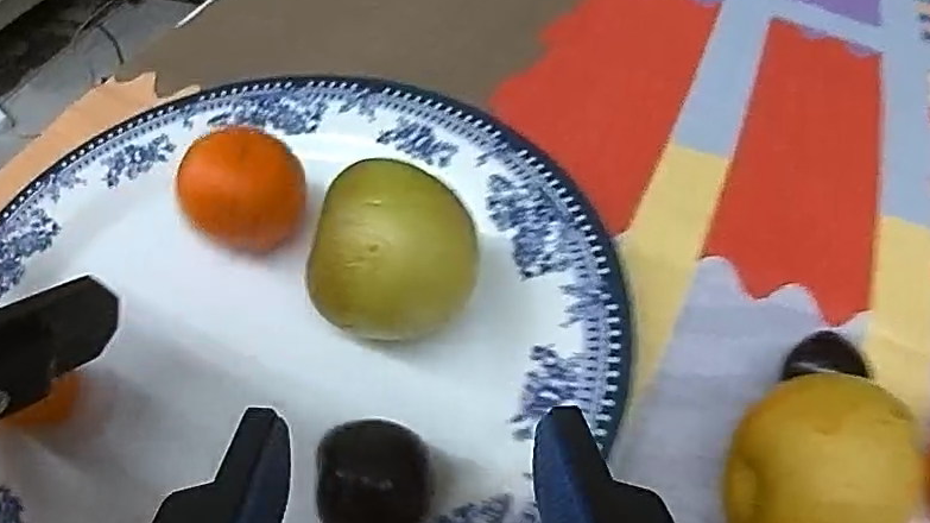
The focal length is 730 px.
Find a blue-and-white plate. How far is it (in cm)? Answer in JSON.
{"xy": [564, 244], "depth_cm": 21.2}
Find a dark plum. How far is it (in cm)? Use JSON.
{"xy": [374, 478], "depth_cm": 15.2}
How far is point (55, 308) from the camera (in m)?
0.122
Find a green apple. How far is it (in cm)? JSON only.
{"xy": [391, 265], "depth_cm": 17.5}
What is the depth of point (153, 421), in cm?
18.8
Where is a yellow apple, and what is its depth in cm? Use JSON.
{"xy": [822, 472], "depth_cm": 12.6}
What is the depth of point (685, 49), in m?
0.300
